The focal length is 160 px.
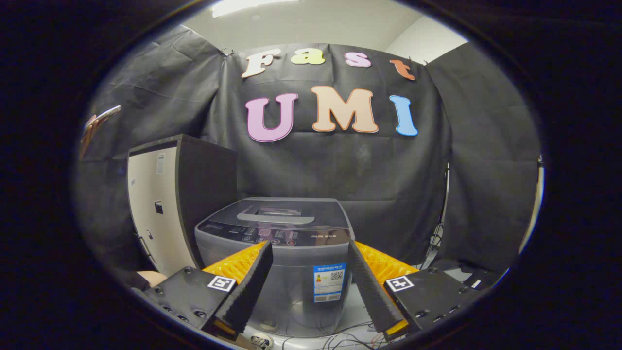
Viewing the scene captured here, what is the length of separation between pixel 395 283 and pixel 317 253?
209mm

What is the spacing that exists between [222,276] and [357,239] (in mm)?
825

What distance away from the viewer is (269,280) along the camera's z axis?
0.806 feet

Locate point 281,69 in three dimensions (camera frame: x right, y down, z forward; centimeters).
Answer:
(-20.1, -77.2, 71.6)

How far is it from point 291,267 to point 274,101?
2.786ft

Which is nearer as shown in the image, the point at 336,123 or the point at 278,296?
the point at 278,296

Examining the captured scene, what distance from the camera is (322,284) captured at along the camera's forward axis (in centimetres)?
25.6

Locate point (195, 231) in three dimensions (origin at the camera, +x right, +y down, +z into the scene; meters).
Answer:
(-0.279, 0.133, 0.276)

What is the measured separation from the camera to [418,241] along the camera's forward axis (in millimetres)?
848

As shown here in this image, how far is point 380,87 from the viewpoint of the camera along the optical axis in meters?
0.727

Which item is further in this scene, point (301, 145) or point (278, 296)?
point (301, 145)

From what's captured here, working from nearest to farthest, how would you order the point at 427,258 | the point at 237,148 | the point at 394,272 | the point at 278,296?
the point at 394,272
the point at 278,296
the point at 237,148
the point at 427,258

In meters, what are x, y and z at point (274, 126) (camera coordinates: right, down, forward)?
(-0.208, -0.322, 0.754)

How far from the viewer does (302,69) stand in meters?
0.713

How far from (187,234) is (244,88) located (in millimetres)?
934

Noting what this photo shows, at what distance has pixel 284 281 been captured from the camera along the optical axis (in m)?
0.247

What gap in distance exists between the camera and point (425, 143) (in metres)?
0.763

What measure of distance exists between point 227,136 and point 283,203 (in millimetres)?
590

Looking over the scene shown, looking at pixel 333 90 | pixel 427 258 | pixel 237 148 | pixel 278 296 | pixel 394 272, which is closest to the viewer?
pixel 394 272

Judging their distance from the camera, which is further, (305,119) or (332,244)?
(305,119)

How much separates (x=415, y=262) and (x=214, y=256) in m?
1.291

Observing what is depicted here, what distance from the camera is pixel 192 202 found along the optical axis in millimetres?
304

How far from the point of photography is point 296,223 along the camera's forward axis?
360 millimetres
